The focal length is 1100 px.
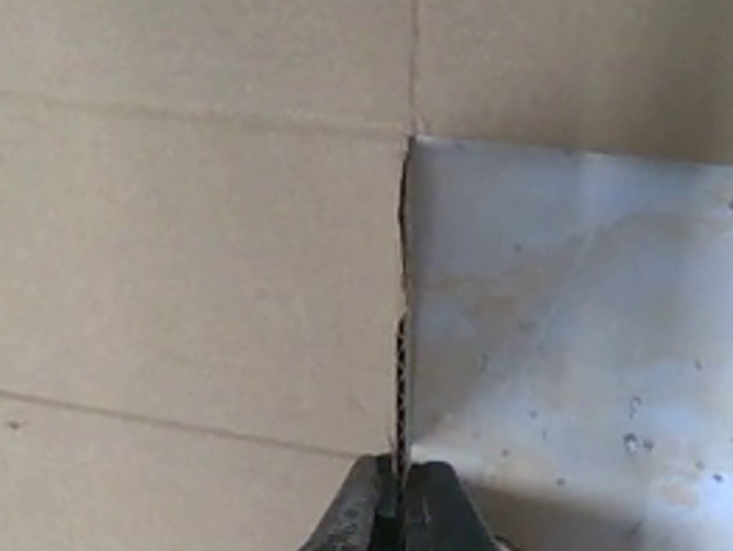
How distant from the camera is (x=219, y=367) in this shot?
0.20 meters

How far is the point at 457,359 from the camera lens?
18.7cm

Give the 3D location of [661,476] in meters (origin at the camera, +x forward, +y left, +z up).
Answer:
(0.182, -0.050, -0.034)

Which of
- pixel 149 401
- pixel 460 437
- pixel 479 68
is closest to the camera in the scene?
pixel 479 68

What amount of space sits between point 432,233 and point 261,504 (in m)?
0.07

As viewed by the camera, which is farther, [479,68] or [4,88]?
[4,88]

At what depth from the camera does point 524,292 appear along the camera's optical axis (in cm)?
17.9

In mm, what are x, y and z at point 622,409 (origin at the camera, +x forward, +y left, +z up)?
(180, -43, -22)

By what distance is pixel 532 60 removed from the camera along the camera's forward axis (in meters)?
0.17

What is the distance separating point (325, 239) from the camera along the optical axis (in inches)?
7.38

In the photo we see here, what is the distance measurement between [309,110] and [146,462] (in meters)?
0.08

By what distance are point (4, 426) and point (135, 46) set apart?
0.291ft

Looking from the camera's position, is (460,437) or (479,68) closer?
(479,68)

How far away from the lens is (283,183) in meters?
0.19

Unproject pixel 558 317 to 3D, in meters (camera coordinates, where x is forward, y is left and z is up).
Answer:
(0.178, -0.031, -0.007)

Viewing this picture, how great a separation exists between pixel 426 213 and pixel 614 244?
1.21 inches

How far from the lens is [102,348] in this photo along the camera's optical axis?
212 millimetres

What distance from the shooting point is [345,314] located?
19.1 cm

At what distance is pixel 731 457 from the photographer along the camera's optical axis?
17.7 cm

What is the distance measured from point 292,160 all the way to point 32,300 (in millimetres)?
64

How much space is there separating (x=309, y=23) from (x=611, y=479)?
0.298 ft

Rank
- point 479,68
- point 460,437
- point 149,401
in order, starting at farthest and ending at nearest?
point 149,401, point 460,437, point 479,68
